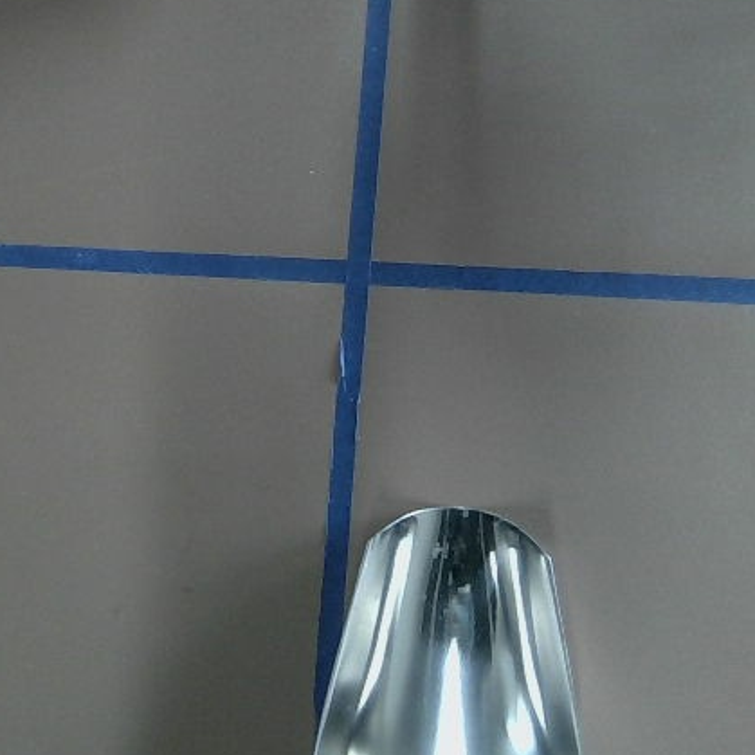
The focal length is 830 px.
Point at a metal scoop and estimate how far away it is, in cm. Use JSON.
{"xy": [449, 680], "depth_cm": 31.4}
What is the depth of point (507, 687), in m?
0.311
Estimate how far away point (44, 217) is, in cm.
36.8
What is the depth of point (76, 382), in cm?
36.3
